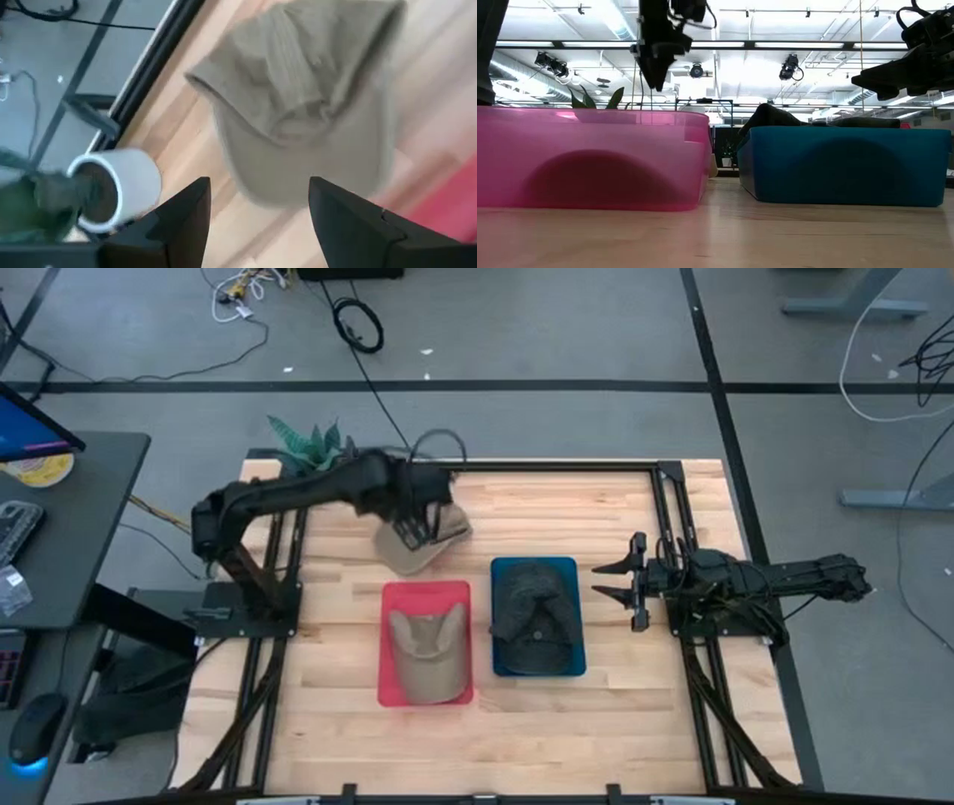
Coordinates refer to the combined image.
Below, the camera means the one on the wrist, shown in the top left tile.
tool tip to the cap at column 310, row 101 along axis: 6.8 inches
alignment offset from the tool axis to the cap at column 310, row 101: Right by 2.5 inches, up by 0.2 inches
